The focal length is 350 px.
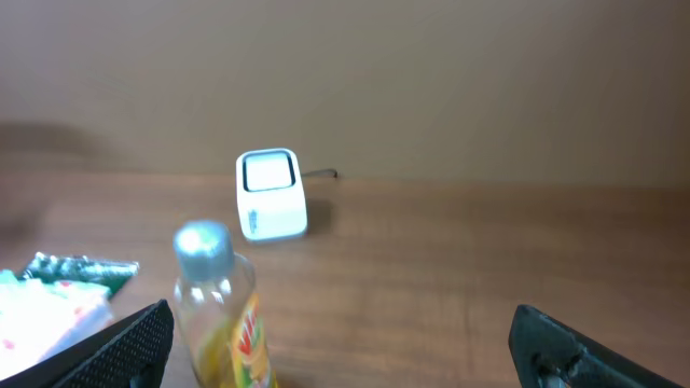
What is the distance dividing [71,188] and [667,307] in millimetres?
911

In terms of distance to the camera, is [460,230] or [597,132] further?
[597,132]

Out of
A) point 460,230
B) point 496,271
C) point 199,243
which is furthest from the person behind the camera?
point 460,230

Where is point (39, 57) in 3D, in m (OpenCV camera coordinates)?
(-0.548, -0.246, 0.628)

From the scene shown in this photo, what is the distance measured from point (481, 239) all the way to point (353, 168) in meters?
0.27

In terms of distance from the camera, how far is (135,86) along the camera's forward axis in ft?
2.06

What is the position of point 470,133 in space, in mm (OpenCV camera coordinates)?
(215, -100, 581)

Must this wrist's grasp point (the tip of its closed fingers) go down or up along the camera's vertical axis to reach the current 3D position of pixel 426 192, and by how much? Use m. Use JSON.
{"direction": "up", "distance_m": 0.036}

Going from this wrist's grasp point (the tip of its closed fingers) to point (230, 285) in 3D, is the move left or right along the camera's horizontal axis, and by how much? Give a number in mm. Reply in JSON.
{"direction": "left", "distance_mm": 66}

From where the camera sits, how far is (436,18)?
509 millimetres

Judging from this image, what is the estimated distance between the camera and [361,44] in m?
0.54

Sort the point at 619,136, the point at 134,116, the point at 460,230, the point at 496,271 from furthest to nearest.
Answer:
the point at 134,116
the point at 619,136
the point at 460,230
the point at 496,271

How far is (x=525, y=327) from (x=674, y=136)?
0.67 metres

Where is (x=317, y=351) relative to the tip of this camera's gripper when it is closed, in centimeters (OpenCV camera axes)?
(-2.2, 11.0, 22.2)

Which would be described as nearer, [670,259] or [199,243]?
[199,243]

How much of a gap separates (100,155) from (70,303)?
0.60 m

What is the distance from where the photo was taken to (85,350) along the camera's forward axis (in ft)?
0.22

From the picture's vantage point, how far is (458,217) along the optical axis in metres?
0.52

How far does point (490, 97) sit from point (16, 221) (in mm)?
780

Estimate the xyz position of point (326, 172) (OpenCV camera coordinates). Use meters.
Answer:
(-0.029, -0.038, 0.655)

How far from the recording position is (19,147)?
2.388ft

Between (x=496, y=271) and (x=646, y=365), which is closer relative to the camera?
(x=646, y=365)

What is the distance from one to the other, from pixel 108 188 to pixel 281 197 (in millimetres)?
410

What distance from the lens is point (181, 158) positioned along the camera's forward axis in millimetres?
686

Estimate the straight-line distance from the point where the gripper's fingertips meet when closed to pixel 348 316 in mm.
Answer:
275

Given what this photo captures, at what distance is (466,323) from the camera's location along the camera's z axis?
33.9cm

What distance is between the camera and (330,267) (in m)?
0.42
